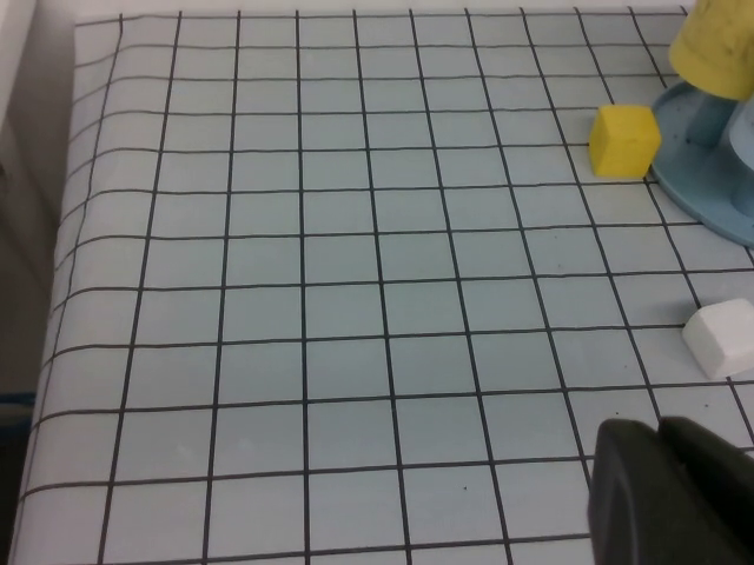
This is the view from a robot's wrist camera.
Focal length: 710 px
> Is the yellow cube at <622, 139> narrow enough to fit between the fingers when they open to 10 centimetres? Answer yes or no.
Yes
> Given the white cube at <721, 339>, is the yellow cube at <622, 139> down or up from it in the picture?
Up
